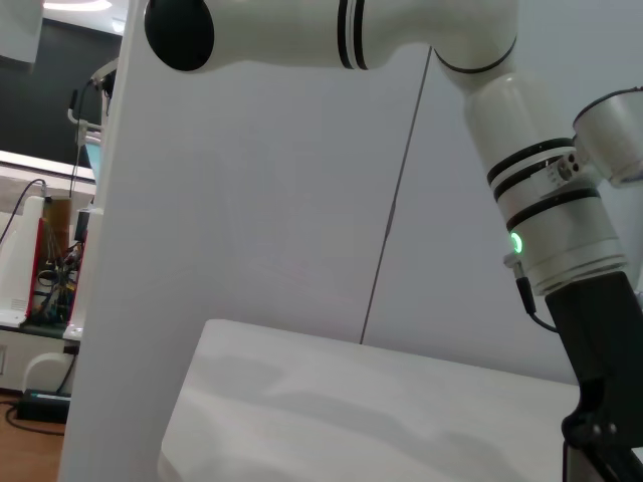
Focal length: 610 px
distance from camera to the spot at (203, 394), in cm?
Looks like 56.0 cm.

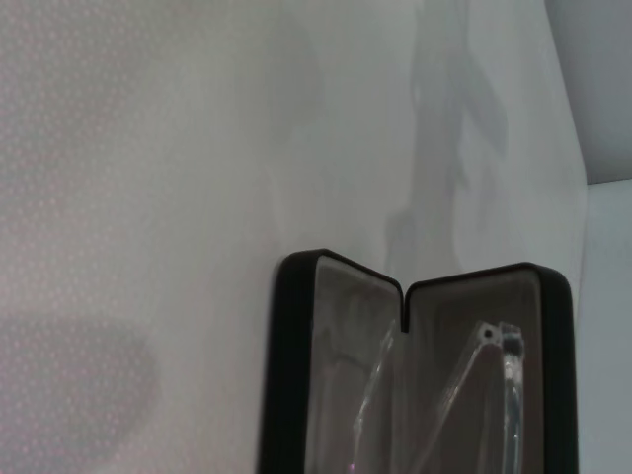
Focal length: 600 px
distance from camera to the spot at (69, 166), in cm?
Looks like 14.4 cm.

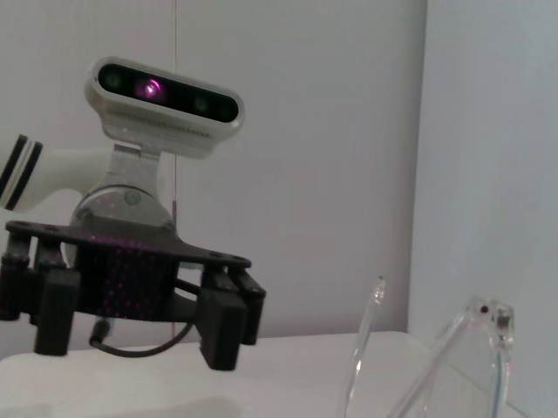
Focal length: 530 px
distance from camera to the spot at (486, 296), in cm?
Looks like 66.9 cm.

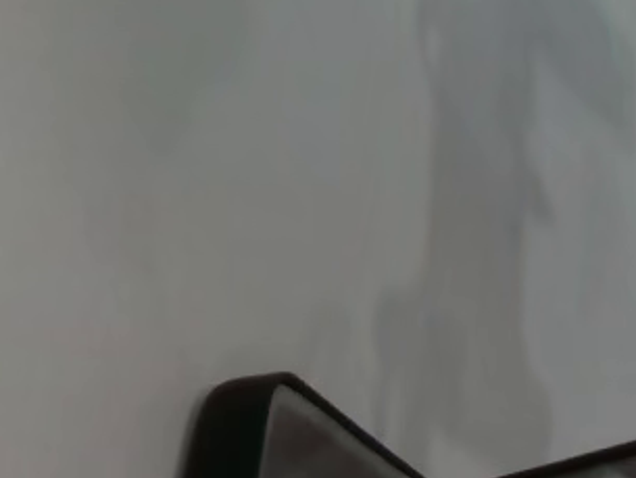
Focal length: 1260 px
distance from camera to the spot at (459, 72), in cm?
Looks like 35.9 cm.

